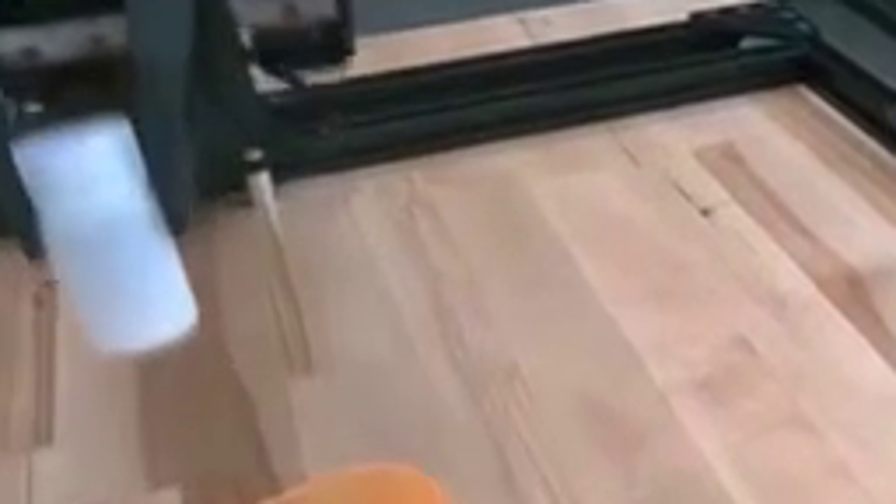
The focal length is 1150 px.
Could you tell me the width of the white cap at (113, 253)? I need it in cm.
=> 3.1 centimeters
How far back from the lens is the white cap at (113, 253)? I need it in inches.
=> 12.1 inches
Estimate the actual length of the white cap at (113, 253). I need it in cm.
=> 6.4 centimeters
